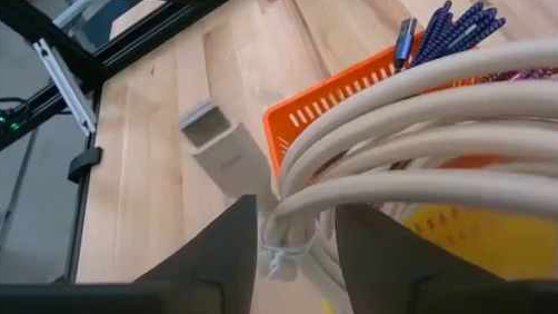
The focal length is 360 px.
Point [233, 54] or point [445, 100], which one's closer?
point [445, 100]

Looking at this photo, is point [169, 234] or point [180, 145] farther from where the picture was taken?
point [180, 145]

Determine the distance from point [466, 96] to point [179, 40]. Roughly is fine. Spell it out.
twenty inches

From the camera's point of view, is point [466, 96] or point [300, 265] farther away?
point [300, 265]

